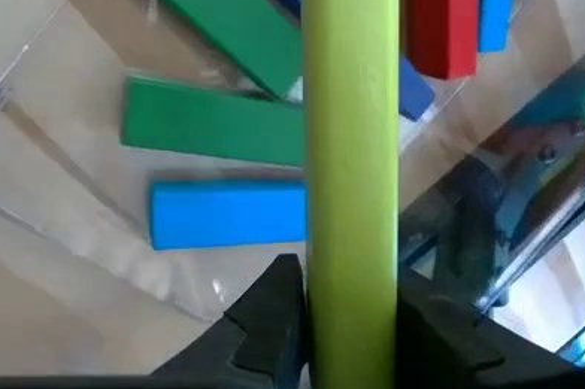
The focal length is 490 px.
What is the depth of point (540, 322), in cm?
32.8
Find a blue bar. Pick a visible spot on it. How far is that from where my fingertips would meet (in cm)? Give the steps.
Where the fingertips would meet: at (340, 275), depth ≈ 10.9 cm
Blue bar: at (206, 213), depth ≈ 19.0 cm
Ahead = object depth − fingertip depth = 19.0 − 10.9 = 8.1 cm
Right of the fingertips ≈ -4.4 cm
Down from the fingertips ≈ -1.0 cm
Distance = √(ahead² + right² + down²) = √(8.1² + (-4.4)² + (-1.0)²) = 9.3 cm
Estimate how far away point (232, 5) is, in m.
0.164
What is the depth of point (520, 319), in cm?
31.8
